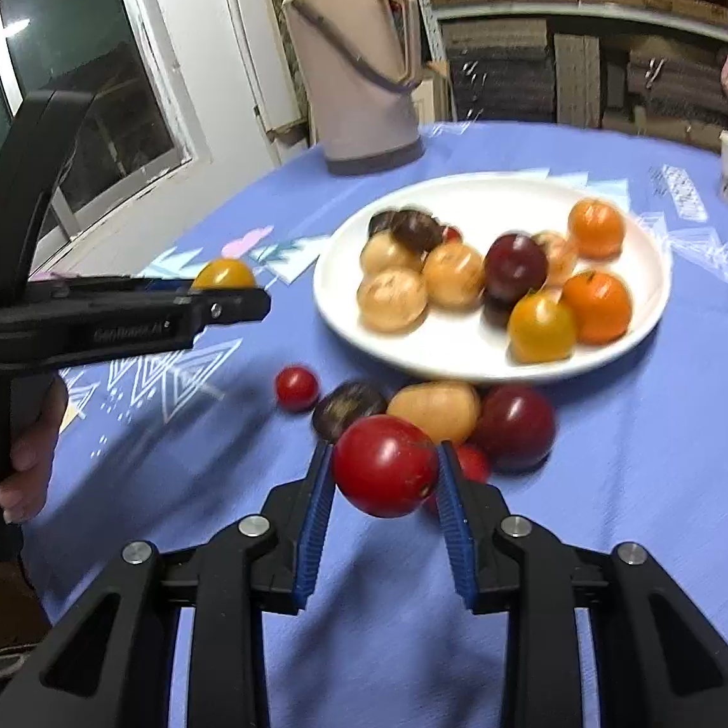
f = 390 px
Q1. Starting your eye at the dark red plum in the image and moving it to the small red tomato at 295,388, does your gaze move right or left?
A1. left

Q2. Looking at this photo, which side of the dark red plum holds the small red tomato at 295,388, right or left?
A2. left

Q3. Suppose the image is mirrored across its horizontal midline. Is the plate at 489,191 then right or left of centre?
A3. right

